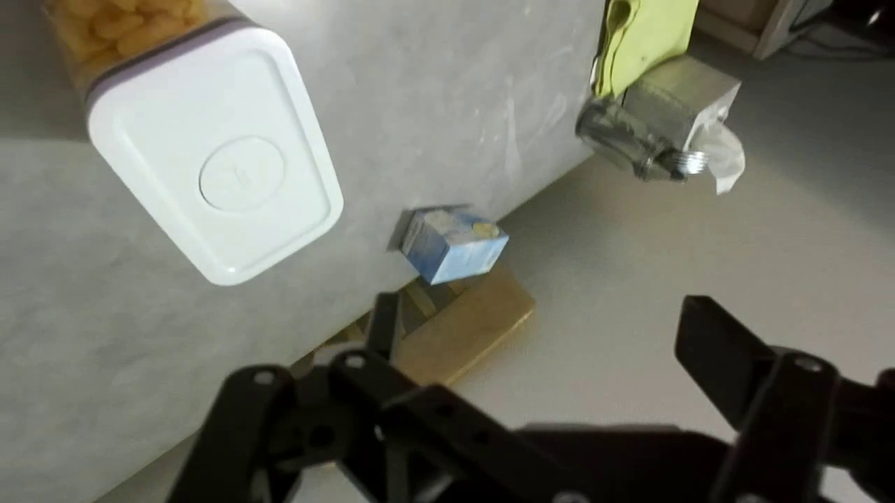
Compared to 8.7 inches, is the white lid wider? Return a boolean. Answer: false
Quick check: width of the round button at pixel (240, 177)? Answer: 1.9 inches
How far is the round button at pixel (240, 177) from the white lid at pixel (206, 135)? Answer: 1.4 inches
